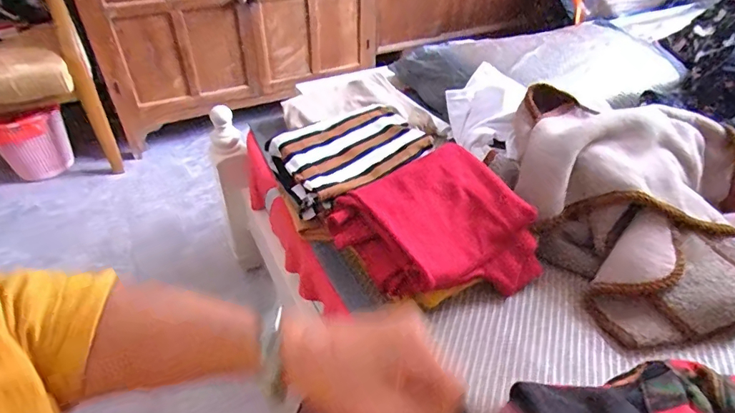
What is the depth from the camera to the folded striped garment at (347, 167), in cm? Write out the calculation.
Edges: (282, 186), (404, 117)
Real span across the line of sight ≈ 24.5 cm
Span in the image = √((404 − 282)² + (186 − 117)²) = 140 px
Focal length ≈ 460 px
Depth = focal length × real span ÷ span in the image = 460 × 24.5 ÷ 140 = 80.5 cm
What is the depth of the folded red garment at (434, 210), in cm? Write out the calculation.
Edges: (327, 220), (534, 219)
Real span across the line of sight ≈ 30.0 cm
Span in the image = √((534 − 327)² + (220 − 219)²) = 207 px
Depth = focal length × real span ÷ span in the image = 460 × 30.0 ÷ 207 = 66.7 cm
